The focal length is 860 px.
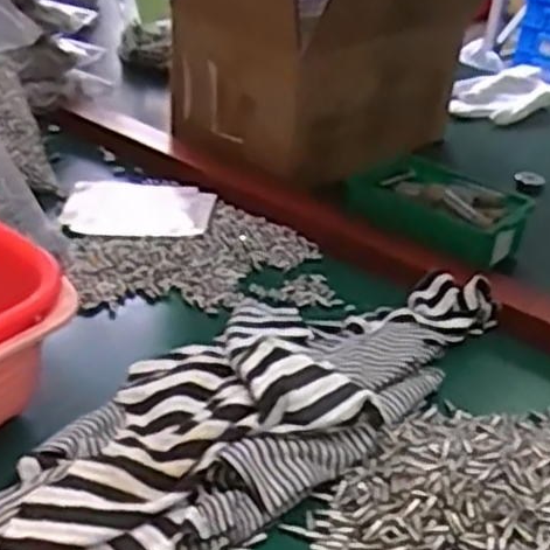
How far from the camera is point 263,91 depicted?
0.78m

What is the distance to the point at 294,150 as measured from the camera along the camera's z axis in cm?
78.7

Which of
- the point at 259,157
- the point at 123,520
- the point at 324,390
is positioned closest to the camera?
the point at 123,520

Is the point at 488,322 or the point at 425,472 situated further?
the point at 488,322

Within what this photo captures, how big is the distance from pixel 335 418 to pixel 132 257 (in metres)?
0.26

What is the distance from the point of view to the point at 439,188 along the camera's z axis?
745 mm

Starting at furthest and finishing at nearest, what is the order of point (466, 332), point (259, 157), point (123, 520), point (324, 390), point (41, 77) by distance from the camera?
point (41, 77) > point (259, 157) > point (466, 332) > point (324, 390) > point (123, 520)

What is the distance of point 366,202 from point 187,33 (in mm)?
235

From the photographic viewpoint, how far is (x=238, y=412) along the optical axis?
1.585ft

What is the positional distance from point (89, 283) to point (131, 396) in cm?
15.1

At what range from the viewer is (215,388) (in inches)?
20.34

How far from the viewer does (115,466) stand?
461 millimetres

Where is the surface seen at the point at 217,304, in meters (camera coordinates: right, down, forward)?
(-0.042, 0.022, 0.646)

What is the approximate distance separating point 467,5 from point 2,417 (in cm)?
60.6

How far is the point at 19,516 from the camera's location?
429 millimetres

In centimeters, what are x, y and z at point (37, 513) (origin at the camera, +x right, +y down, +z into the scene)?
(-11.7, 11.8, 43.3)

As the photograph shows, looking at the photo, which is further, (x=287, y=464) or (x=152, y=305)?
(x=152, y=305)

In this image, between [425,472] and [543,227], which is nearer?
[425,472]

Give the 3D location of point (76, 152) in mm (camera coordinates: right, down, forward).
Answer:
(-194, -120, 868)

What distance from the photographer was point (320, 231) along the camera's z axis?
75.2cm

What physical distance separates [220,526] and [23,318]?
5.89 inches

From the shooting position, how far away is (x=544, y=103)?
3.617ft

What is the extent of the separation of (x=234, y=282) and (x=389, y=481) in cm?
24.8
